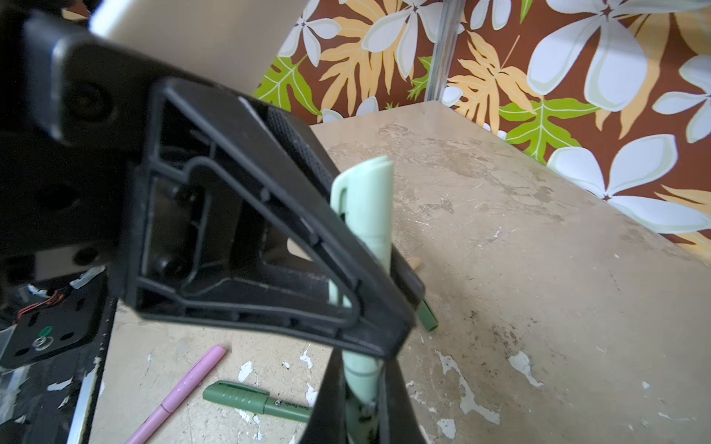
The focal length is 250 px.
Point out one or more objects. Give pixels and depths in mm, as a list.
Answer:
- barrel (360, 377): 74 mm
- mint cap (366, 199): 64 mm

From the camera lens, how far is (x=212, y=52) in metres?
0.082

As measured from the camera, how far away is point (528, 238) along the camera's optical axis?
360mm

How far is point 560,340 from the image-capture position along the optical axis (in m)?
0.264

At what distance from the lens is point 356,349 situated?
0.064 m

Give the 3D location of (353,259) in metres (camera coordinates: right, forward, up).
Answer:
(0.000, 0.060, -0.009)

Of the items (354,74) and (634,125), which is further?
(354,74)

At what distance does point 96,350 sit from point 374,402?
13.28 inches

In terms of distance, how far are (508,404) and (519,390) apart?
0.71 inches

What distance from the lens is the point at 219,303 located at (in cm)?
7.0

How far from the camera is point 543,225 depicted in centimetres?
37.9

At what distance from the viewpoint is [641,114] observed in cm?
37.9

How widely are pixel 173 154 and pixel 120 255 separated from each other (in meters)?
0.035

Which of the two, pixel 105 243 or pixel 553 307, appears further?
pixel 553 307

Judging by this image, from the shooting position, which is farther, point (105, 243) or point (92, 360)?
point (92, 360)

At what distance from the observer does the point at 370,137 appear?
0.558m

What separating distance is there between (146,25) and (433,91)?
775mm

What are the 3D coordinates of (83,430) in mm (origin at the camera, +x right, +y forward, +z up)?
(-233, 214, -168)
